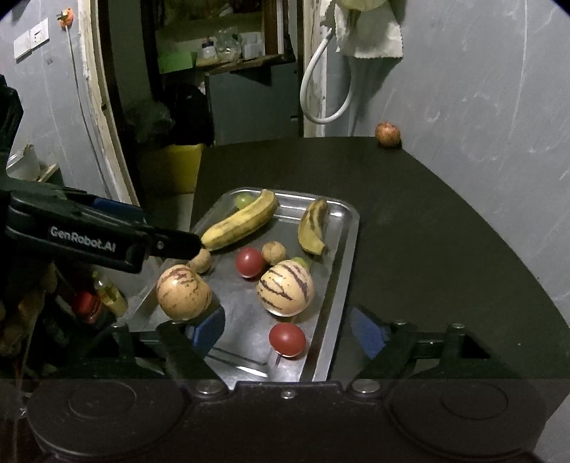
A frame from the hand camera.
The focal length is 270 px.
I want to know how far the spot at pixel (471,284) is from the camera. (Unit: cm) 27.8 cm
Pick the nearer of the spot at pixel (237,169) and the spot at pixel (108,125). the spot at pixel (237,169)
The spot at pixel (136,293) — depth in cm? 118.7 cm
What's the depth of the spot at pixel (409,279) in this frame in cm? 29.0 cm
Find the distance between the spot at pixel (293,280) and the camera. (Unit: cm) 23.0 cm
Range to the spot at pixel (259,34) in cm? 155.2 cm
